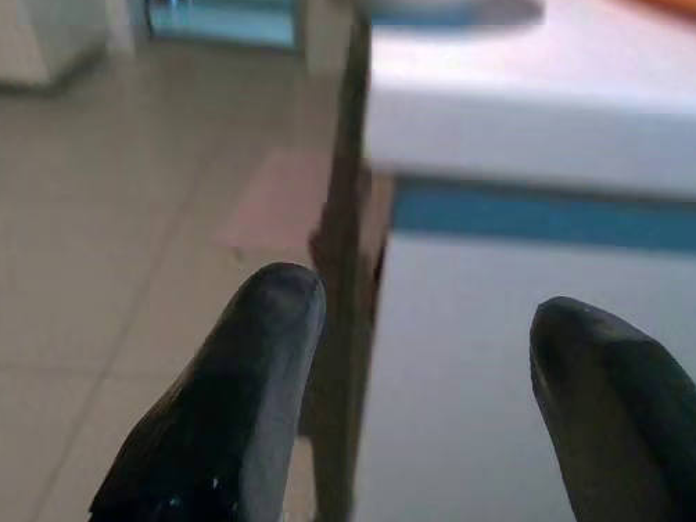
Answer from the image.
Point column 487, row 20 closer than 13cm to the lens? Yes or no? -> no
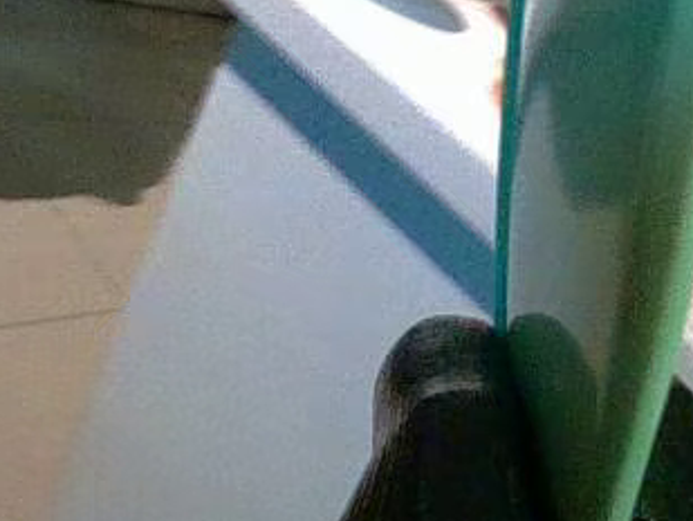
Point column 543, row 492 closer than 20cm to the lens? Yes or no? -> yes
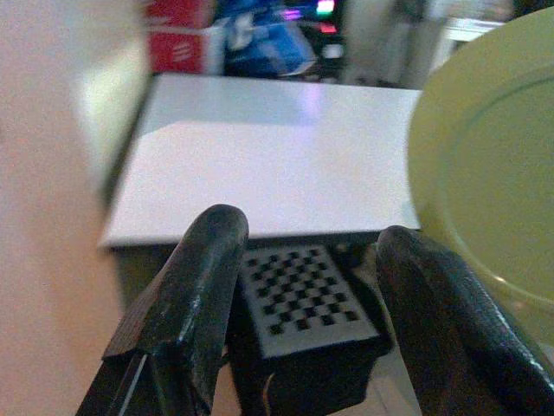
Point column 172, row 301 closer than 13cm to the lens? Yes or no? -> yes
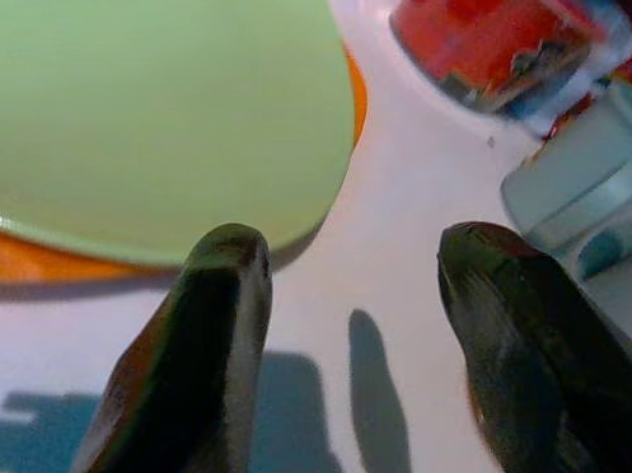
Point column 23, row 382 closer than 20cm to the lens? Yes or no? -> yes
